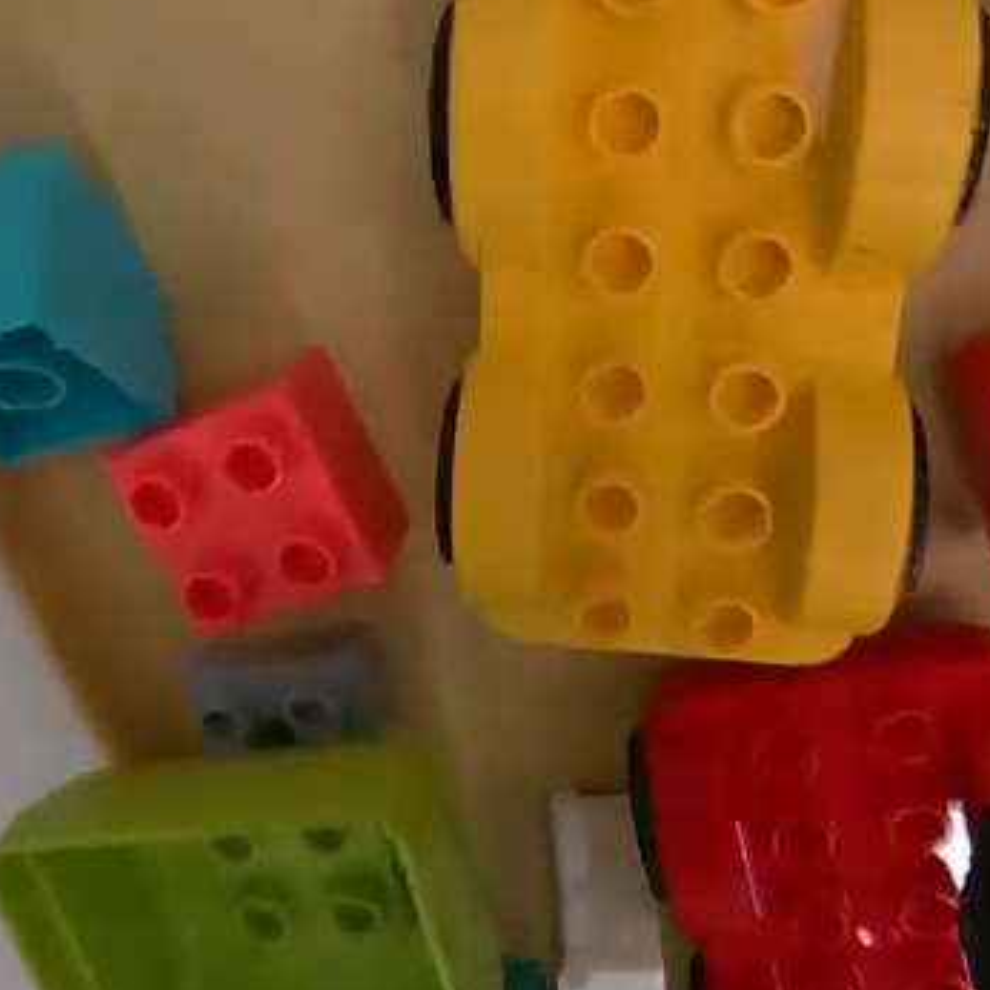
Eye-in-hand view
Operator: If someone crossed the red car @ (834,871) over to the gripper's opposite side, would it move right or left as seen by the camera?
Robot: left
Operator: For 'the gripper does not have the red car @ (834,871) on its ___ side' to be inaccurate in the camera view, which word goes in the blank, right or left?
Robot: right
Operator: If a scanner read this picture from top to bottom, which of the red car @ (834,871) or the yellow car @ (676,284) would get scanned first?
Robot: the yellow car
Operator: To look directly at the yellow car @ (676,284), should a person sharing the camera's viewpoint turn right or left?
Robot: right
